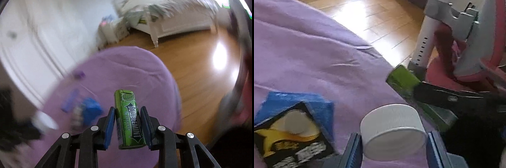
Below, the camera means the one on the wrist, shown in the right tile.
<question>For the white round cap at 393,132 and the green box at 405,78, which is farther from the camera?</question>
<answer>green box</answer>
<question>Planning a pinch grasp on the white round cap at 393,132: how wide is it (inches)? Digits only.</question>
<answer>1.3</answer>
